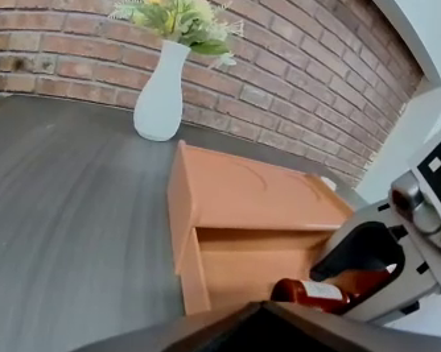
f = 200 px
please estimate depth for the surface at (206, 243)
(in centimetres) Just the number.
19.3
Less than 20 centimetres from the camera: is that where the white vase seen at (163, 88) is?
no
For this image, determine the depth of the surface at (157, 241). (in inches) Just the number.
7.9
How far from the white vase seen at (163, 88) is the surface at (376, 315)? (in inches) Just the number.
18.2
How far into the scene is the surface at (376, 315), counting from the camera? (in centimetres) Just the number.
9.0
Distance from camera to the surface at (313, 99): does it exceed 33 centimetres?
yes
